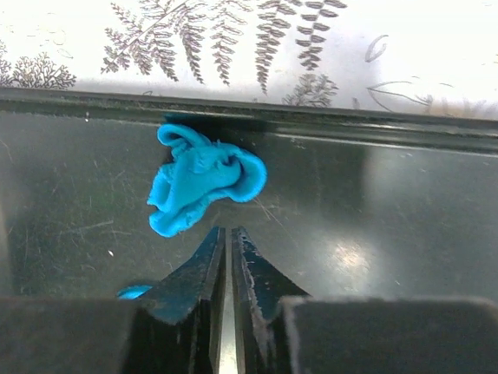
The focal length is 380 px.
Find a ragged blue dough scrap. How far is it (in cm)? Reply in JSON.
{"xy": [204, 187], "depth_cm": 17.5}
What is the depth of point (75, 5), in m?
0.183
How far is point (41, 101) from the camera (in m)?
0.194
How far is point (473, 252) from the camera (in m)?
0.172
